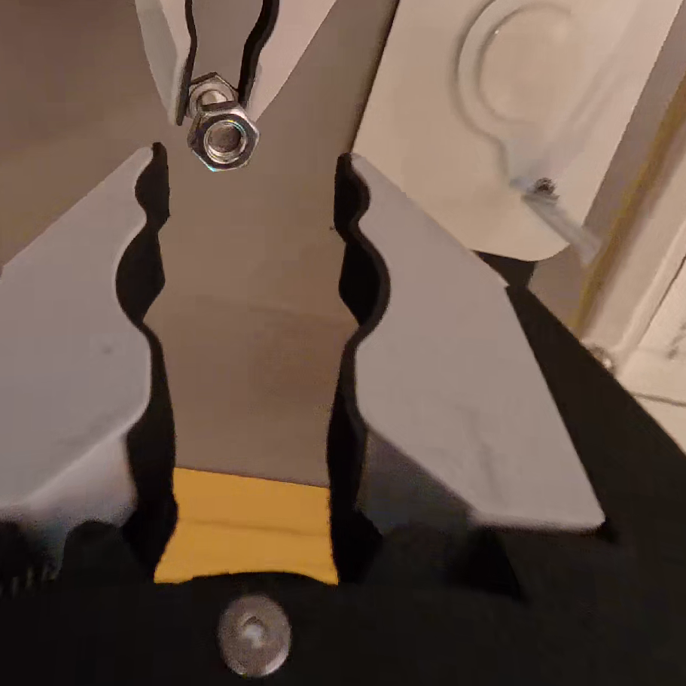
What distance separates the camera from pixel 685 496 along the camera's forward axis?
0.248ft

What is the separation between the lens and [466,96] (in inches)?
13.07

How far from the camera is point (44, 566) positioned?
0.068m

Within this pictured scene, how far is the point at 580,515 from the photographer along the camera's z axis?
0.237 ft

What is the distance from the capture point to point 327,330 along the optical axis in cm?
39.3

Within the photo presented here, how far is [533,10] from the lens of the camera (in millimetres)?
316

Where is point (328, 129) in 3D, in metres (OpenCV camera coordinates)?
(-0.010, -0.122, 0.324)

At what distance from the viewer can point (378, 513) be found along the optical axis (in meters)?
0.081

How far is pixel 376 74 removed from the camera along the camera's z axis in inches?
12.30

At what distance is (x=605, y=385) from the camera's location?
0.085 metres
